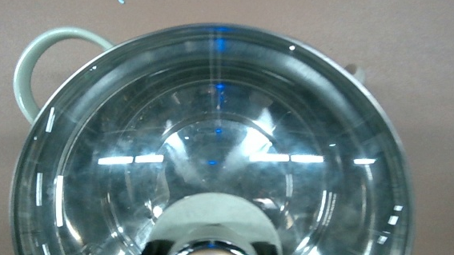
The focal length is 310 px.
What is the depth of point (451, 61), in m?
0.299
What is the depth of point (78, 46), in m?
0.293
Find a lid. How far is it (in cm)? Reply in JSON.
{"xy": [184, 111], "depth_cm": 20.5}
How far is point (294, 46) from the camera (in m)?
0.170
